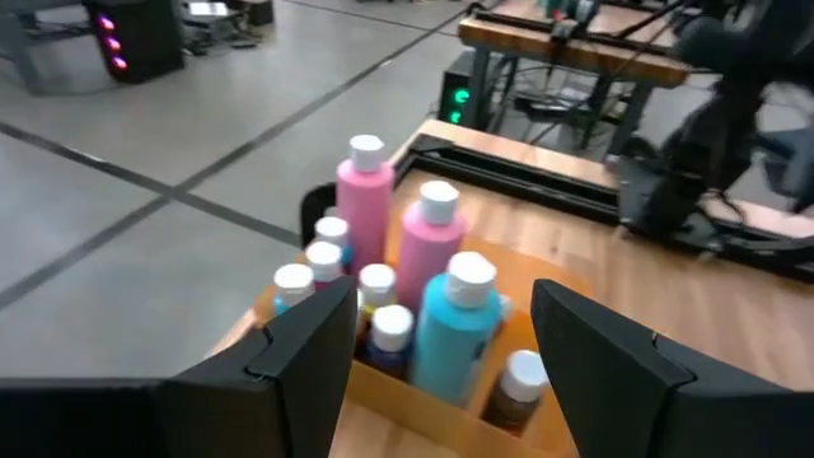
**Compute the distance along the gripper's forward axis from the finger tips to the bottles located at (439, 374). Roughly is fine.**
about 13 centimeters

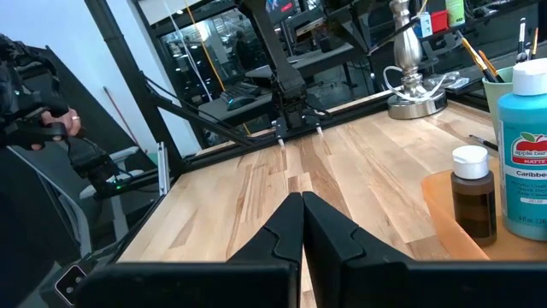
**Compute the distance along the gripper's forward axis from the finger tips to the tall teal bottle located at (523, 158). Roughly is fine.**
about 12 centimeters

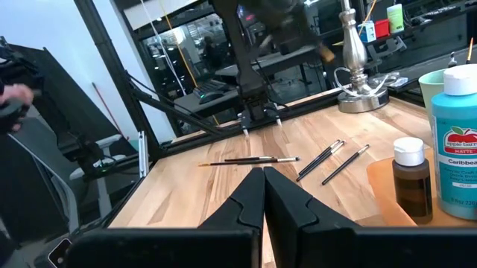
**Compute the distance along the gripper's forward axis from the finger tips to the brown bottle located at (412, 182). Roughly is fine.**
about 12 centimeters

